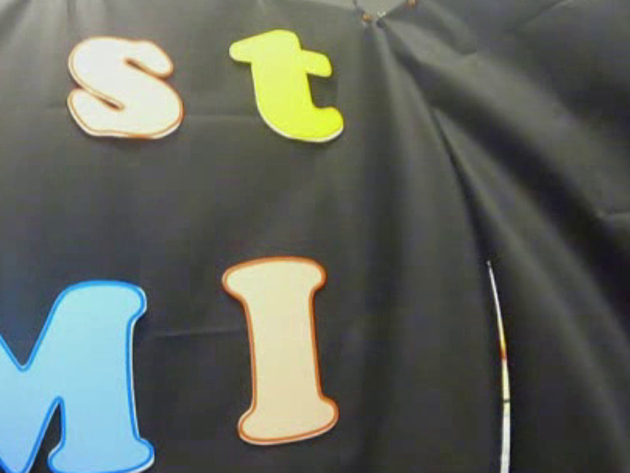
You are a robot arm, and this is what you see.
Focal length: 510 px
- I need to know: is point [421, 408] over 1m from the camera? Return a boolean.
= false
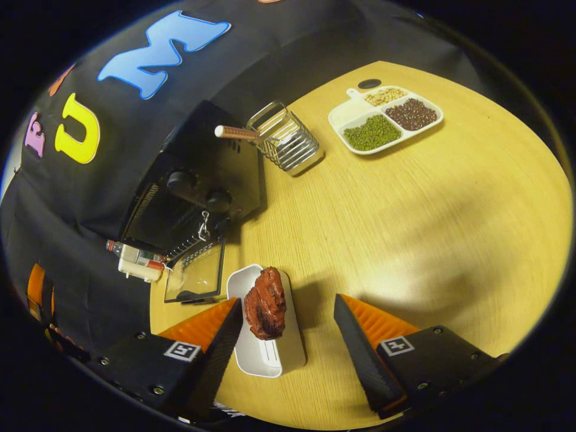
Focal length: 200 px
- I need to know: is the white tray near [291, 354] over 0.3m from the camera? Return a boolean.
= false
